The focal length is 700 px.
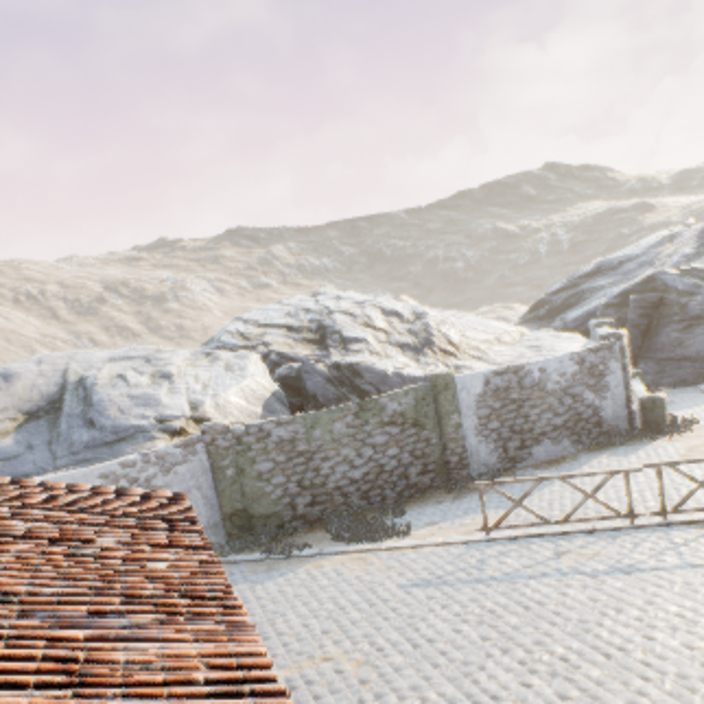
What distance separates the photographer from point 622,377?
69.8 feet

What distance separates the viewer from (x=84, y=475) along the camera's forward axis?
51.9 feet

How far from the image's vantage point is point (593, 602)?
10690 mm

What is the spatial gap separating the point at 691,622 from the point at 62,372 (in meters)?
19.4

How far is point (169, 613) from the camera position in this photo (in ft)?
15.7

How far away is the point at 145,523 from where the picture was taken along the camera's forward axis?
7.59m

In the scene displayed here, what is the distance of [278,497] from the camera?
703 inches

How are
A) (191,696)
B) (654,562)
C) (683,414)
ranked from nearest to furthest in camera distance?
(191,696) < (654,562) < (683,414)

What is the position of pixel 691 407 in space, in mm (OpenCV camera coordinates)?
(11602, 2076, 23865)

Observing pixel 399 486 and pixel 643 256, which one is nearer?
pixel 399 486

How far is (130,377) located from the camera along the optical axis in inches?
808

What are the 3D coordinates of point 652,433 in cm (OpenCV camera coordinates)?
(907, 262, 2098)

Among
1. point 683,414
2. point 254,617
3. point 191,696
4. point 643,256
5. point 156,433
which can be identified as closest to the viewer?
point 191,696

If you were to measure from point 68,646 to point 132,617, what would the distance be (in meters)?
0.65

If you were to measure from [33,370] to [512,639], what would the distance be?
17.9 metres

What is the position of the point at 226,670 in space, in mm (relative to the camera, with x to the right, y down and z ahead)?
(-748, 1906, 3924)

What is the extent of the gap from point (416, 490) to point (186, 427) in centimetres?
650

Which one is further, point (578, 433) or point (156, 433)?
point (578, 433)

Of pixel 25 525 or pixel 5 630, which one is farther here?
pixel 25 525

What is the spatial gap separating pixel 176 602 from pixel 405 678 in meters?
5.60

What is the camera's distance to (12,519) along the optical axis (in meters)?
7.01

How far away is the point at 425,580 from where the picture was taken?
507 inches

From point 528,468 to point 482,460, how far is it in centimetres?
136
